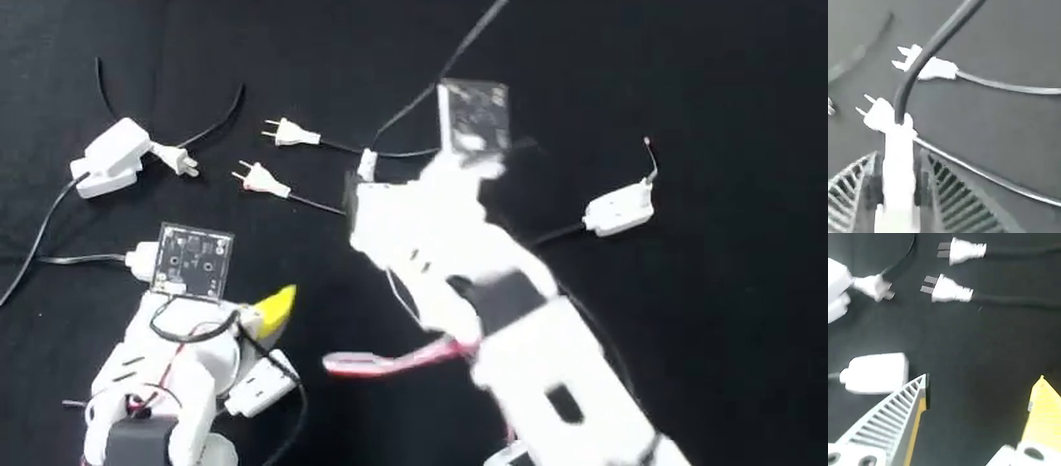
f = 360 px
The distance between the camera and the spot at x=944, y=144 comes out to 0.27 metres.
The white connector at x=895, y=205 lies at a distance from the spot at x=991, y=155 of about 0.14 metres.
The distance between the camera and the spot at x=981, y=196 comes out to 0.11 metres.
